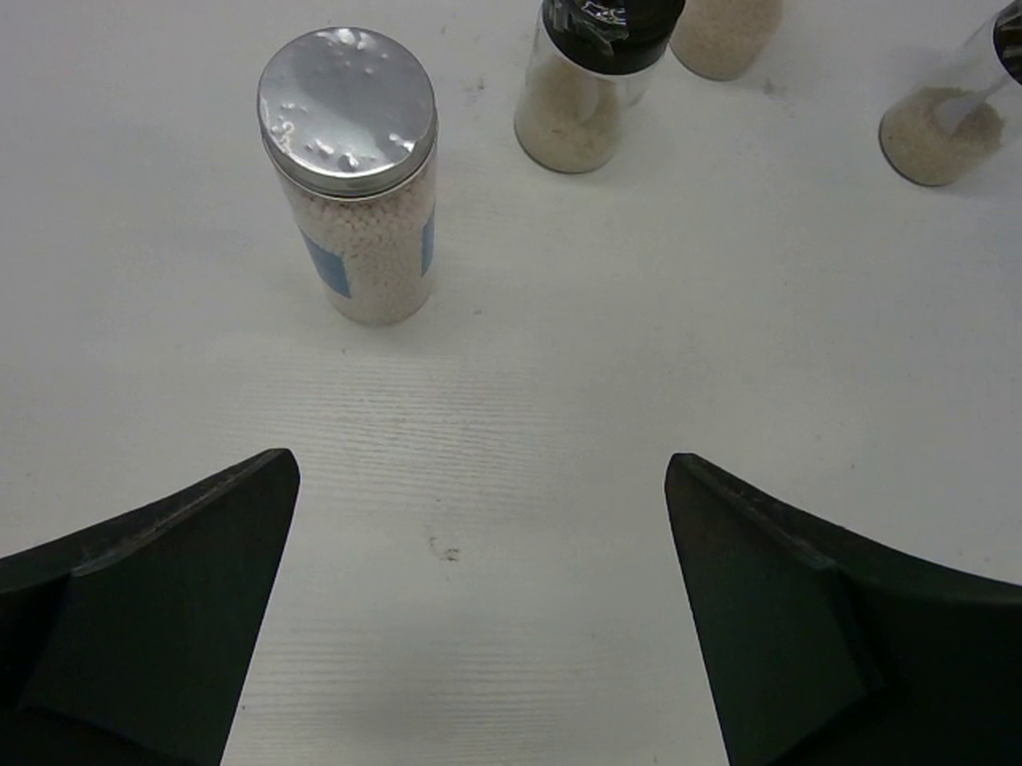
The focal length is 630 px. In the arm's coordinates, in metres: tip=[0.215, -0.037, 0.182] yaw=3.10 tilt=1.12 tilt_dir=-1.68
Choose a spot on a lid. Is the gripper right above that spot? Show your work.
Lid: at (345, 96)
Spot straight below the gripper: (446, 504)
Gap right in the image ≈ -0.040 m
Gap up in the image ≈ 0.116 m
Image right, in the arm's axes = (cos(yaw), sin(yaw)) = (cos(3.10), sin(3.10)) = (-0.999, 0.042)
Image up, in the arm's axes = (-sin(yaw), cos(yaw)) = (-0.042, -0.999)
Move = gap right · image right + gap up · image up = -0.040 · (-0.999, 0.042) + 0.116 · (-0.042, -0.999) = (0.035, -0.118) m
Goal = tip + move = (0.215, -0.037) + (0.035, -0.118) = (0.250, -0.155) m
Distance to move = √(0.035² + (-0.118)²) = 0.123 m
Lined up (within 0.02 m)? 0.123 ≥ 0.02, so no
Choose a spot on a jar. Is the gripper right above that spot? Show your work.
Jar: at (598, 51)
Spot straight below the gripper: (446, 504)
Gap right in the image ≈ 0.058 m
Gap up in the image ≈ 0.191 m
Image right, in the arm's axes = (cos(yaw), sin(yaw)) = (cos(3.10), sin(3.10)) = (-0.999, 0.042)
Image up, in the arm's axes = (-sin(yaw), cos(yaw)) = (-0.042, -0.999)
Move = gap right · image right + gap up · image up = 0.058 · (-0.999, 0.042) + 0.191 · (-0.042, -0.999) = (-0.066, -0.188) m
Goal = tip + move = (0.215, -0.037) + (-0.066, -0.188) = (0.149, -0.225) m
Distance to move = √((-0.066)² + (-0.188)²) = 0.199 m
Lined up (within 0.02 m)? 0.199 ≥ 0.02, so no
